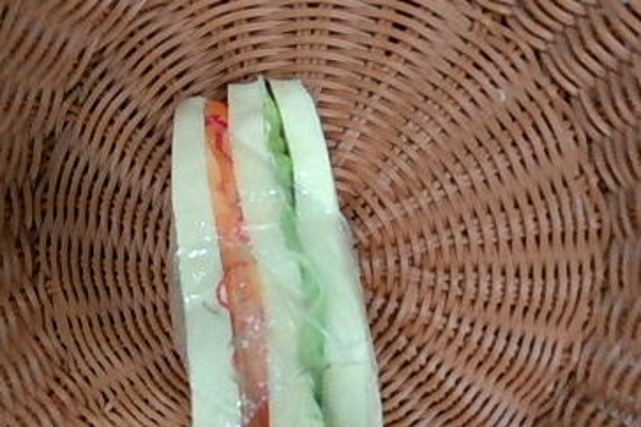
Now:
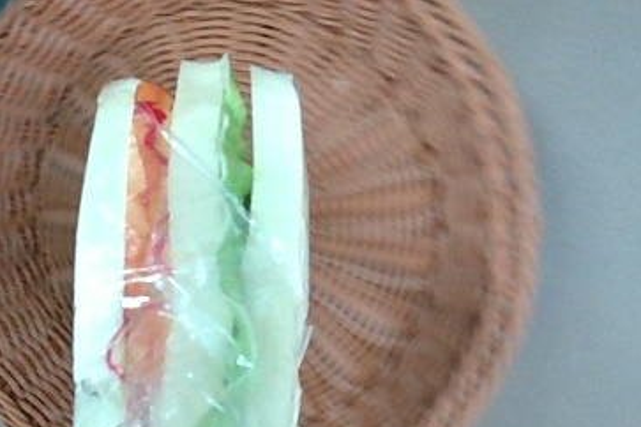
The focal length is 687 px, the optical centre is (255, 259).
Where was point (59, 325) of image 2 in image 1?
[61, 373]
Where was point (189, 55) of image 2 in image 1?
[285, 29]
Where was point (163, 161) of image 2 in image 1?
moved
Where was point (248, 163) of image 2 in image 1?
moved
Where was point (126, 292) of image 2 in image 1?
moved
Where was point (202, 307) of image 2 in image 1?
moved
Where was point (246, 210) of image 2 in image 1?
moved
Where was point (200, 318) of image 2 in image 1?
moved
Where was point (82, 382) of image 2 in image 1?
moved
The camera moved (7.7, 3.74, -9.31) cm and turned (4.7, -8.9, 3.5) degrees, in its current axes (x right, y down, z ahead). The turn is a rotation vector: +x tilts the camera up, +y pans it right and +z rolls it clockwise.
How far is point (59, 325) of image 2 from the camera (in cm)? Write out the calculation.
In image 1: (61, 373)
Lens distortion: small
With the camera's turn undone = (61, 373) rotated by (-4.7, 8.9, -3.5) degrees = (179, 436)
Shift in x = 179 - 59 = 120 px
Pixels from centre = 179 - 255 = -76 px
Depth = (focal length * move right - pixels from centre * move ahead) / shift = (687 * 7.7 - (-76) * (-9.31)) / 120 = (5289.9 - 707.56) / 120 = 4582.34 / 120 = 38.2 cm
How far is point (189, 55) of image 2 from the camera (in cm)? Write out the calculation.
In image 1: (285, 29)
Lens distortion: small
With the camera's turn undone = (285, 29) rotated by (-4.7, 8.9, -3.5) degrees = (379, 82)
Shift in x = 379 - 189 = 190 px
Pixels from centre = 379 - 255 = 124 px
Depth = (focal length * move right - pixels from centre * move ahead) / shift = (687 * 7.7 - 124 * (-9.31)) / 190 = (5289.9 - (-1154.44)) / 190 = 6444.34 / 190 = 33.9 cm
